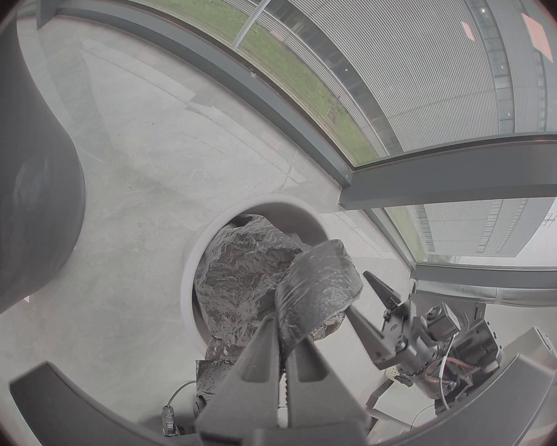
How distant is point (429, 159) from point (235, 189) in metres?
0.606

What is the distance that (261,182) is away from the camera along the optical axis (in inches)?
18.25

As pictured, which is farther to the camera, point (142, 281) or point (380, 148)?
point (380, 148)

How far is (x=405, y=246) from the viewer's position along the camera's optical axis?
113.7cm

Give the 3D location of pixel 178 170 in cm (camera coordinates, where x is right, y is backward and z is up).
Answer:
(-22.1, -33.8, 11.6)

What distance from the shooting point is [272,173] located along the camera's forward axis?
1.598 ft

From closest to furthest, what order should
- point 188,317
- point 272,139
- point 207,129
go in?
point 188,317 < point 207,129 < point 272,139

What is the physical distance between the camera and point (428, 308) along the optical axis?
1.285 metres

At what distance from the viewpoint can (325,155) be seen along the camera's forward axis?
0.564m

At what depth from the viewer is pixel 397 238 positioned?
3.282 ft

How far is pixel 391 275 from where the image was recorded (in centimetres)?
105.8

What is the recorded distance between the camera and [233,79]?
370 millimetres

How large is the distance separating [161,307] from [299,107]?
0.669 m

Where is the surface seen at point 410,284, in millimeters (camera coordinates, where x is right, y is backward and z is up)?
(1409, -1473, -654)

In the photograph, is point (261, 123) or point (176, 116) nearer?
point (176, 116)

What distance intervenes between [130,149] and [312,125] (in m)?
0.530

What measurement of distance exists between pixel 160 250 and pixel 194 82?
1.415 ft

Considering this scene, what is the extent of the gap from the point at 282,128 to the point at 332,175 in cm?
26.8

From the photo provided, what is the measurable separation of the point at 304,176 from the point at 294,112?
21.2cm

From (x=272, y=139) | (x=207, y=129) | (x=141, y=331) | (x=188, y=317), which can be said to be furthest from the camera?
(x=272, y=139)

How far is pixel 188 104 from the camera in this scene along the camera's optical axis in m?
0.344

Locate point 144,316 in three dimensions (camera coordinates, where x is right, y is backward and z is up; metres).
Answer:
(-0.286, -0.275, -0.196)

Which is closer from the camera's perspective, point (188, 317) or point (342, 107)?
point (188, 317)
